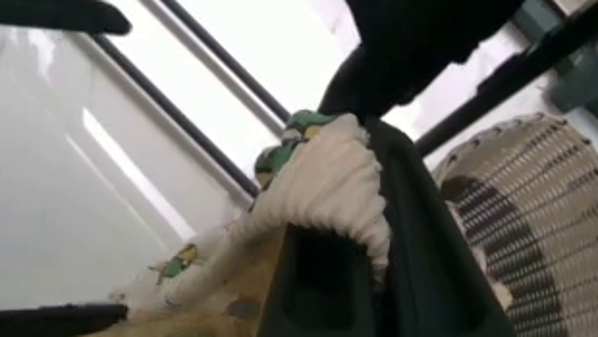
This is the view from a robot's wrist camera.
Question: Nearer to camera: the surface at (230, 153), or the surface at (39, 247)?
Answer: surface at (39, 247)

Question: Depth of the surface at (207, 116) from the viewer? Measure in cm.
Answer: 99.3

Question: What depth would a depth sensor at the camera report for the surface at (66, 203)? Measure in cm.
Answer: 85.6

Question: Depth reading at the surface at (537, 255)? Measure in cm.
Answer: 79.1

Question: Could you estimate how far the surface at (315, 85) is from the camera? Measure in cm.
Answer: 111.4

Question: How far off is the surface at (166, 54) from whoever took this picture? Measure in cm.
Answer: 100.8

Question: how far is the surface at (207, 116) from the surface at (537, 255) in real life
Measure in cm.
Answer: 52.8

